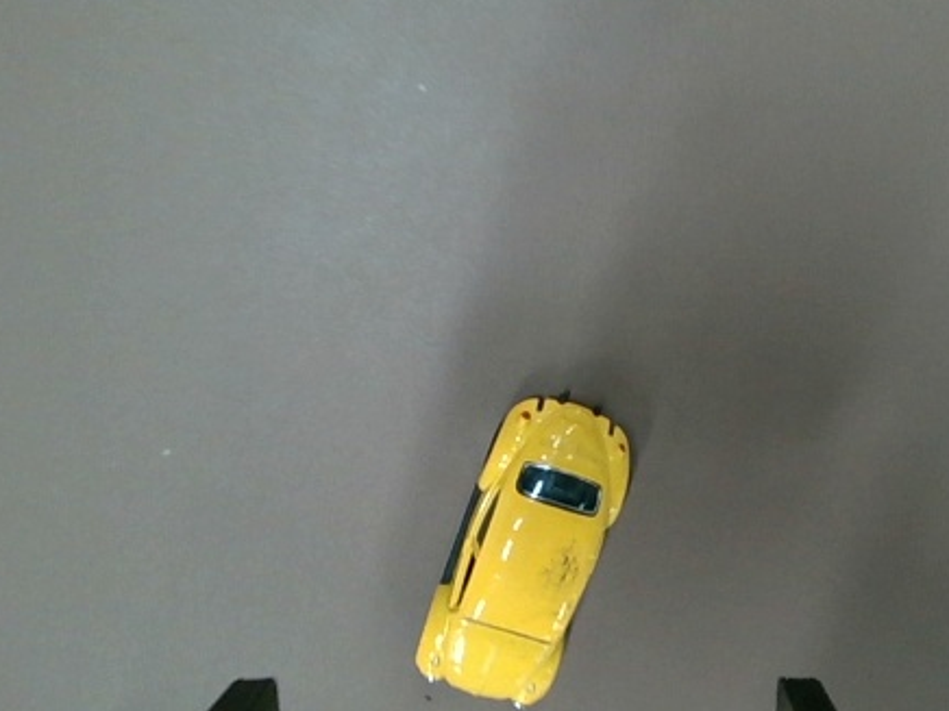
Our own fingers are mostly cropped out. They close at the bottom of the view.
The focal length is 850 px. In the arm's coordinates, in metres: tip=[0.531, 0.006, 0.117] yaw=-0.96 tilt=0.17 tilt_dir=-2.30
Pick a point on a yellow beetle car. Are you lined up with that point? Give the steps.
Yellow beetle car: pixel (545, 507)
Spot straight below the gripper: (536, 507)
Error right in the image ≈ 0.004 m
Error up in the image ≈ 0.000 m
Image right, in the arm's axes = (cos(yaw), sin(yaw)) = (cos(-0.96), sin(-0.96)) = (0.574, -0.819)
Image up, in the arm's axes = (-sin(yaw), cos(yaw)) = (0.819, 0.574)
Move = error right × image right + error up × image up = 0.004 × (0.574, -0.819) + 0.000 × (0.819, 0.574) = (0.002, -0.003) m
Goal = tip + move = (0.531, 0.006) + (0.002, -0.003) = (0.533, 0.003) m
Distance to move = √(0.002² + (-0.003)²) = 0.004 m
Lined up (within 0.02 m)? 0.004 < 0.02, so yes
